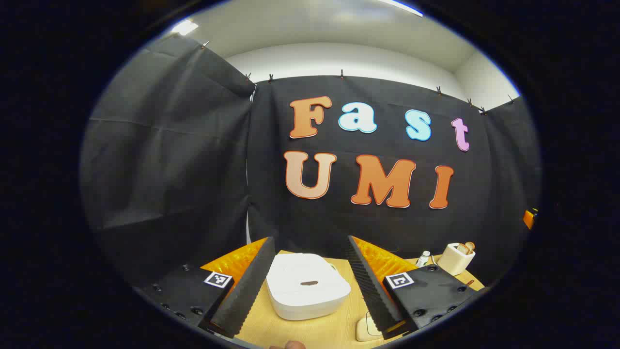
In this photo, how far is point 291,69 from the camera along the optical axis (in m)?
0.955

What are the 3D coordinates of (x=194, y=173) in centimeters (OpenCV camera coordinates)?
(-55.4, -1.2, 58.7)

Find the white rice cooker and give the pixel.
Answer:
(307,286)

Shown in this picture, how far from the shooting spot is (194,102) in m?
0.519

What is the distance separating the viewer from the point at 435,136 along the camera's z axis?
2.336 feet

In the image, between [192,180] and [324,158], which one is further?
[324,158]

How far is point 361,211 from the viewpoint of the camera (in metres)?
0.820

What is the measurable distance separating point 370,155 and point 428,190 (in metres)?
0.437

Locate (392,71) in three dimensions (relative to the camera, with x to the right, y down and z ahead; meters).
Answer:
(0.661, -0.965, 0.846)

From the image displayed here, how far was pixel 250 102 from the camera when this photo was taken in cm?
97.1

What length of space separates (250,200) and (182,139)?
2.085 feet

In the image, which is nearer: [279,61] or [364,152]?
[364,152]

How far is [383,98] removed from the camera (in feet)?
2.620

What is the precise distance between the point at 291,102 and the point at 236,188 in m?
0.741

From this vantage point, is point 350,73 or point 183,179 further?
point 350,73

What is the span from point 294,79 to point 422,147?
1.016 meters

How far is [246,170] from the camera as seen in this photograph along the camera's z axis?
98.3 cm

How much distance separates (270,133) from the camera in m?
0.965
